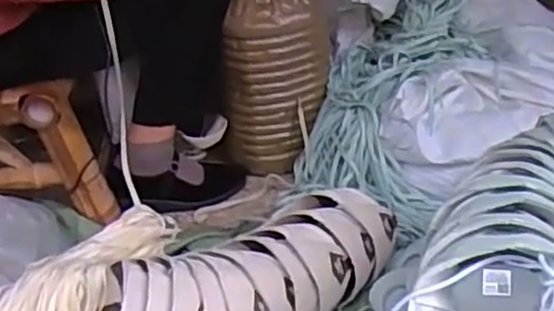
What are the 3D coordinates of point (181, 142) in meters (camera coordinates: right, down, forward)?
(-0.166, -0.023, 1.216)

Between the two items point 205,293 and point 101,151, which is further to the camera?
point 101,151

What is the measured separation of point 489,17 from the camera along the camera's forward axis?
1.237m

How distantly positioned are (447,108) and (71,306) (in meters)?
0.615

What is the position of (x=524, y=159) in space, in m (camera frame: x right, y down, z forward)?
(0.271, 0.005, 0.758)

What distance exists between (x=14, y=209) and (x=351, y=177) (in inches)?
19.80

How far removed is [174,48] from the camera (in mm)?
1262

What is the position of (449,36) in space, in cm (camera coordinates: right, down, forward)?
(30.6, -21.1, 122.3)

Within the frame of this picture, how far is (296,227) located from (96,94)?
17.77 inches

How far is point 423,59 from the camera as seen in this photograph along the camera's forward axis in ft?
3.875

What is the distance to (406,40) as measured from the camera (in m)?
1.237

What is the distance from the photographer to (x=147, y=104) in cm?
126.8

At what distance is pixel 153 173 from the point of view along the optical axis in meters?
1.148

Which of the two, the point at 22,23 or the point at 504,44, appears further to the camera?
the point at 504,44

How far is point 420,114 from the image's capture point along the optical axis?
1070 mm

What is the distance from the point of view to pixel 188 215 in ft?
3.882

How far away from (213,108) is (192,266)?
52.1cm

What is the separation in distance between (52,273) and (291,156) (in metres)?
0.478

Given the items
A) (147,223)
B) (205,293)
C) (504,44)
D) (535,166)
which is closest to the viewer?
(535,166)

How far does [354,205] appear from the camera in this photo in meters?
0.953

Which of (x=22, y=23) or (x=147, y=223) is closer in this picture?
(x=22, y=23)

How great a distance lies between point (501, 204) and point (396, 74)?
49.8 centimetres

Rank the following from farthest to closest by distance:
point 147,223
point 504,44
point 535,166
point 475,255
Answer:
point 504,44, point 147,223, point 535,166, point 475,255
